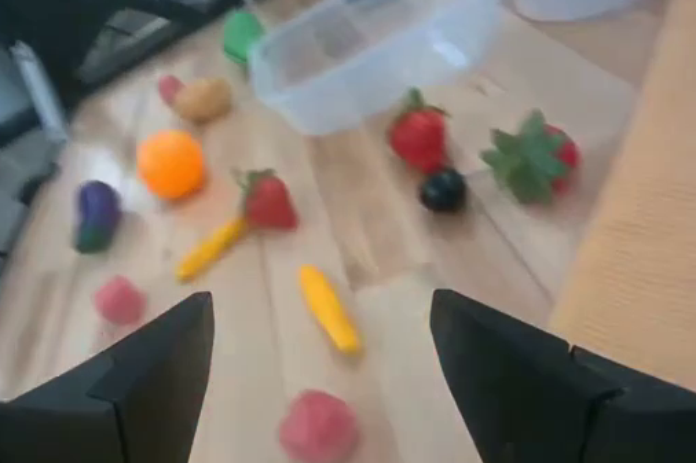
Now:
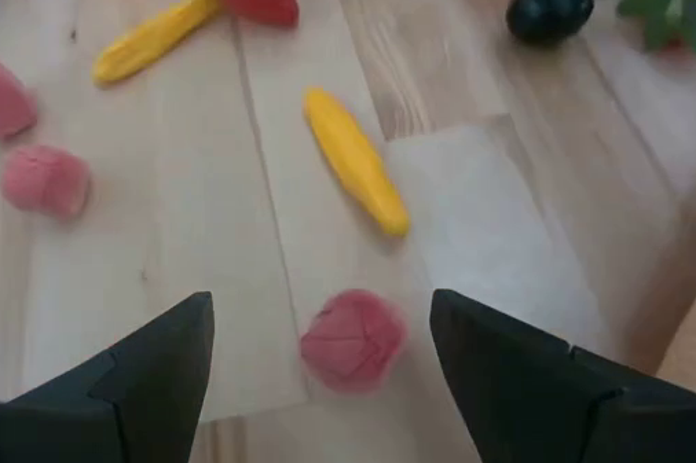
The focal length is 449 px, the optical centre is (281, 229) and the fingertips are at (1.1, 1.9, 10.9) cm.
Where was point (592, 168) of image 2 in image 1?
[491, 290]
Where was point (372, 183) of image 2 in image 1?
[333, 322]
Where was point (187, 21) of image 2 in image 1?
[231, 234]
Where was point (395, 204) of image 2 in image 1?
[346, 334]
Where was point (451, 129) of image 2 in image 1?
[394, 278]
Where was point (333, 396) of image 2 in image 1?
out of view
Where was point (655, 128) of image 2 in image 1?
[533, 256]
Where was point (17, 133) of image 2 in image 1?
[133, 319]
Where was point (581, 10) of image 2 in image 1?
[459, 188]
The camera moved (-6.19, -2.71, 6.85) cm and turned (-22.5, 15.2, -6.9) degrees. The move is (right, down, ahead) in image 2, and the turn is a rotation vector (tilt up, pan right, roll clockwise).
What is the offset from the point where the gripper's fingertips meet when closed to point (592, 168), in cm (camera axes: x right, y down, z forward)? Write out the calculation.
Same point in image 1: (491, 290)
Lens distortion: small
Corrected for the turn = (491, 290) rotated by (22.5, -15.2, 6.9) degrees = (362, 129)
Disparity in x = 362 - 592 = -230 px
Pixels from centre = 362 - 281 = 81 px
Depth = (focal length × move right - pixels from centre × move ahead) / disparity = (449 × (-6.19) - 81 × 6.85) / (-230) = (-2779.31 - 554.85) / (-230) = -3334.16 / (-230) = 14.5 cm
Right of the camera ≈ 10.2 cm
Down from the camera ≈ -2.0 cm
Offset = (right, down, depth) - fingertips = (10.2, -2.0, 14.5) - (1.1, 1.9, 10.9) = (9.1, -3.9, 3.6) cm
Between the fingers? no
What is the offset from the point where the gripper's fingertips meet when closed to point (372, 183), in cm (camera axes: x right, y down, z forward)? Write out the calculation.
Same point in image 1: (333, 322)
Lens distortion: small
Corrected for the turn = (333, 322) rotated by (22.5, -15.2, 6.9) degrees = (211, 141)
Disparity in x = 211 - 372 = -161 px
Pixels from centre = 211 - 281 = -70 px
Depth = (focal length × move right - pixels from centre × move ahead) / disparity = (449 × (-6.19) - (-70) × 6.85) / (-161) = (-2779.31 - (-479.5)) / (-161) = -2299.81 / (-161) = 14.3 cm
Right of the camera = (x - centre x) × depth / focal length = (372 - 281) × 14.3 / 449 = 2.9 cm
Down from the camera = (y - centre y) × depth / focal length = (183 - 229) × 14.3 / 449 = -1.5 cm
Offset = (right, down, depth) - fingertips = (2.9, -1.5, 14.3) - (1.1, 1.9, 10.9) = (1.8, -3.4, 3.4) cm
Between the fingers? no
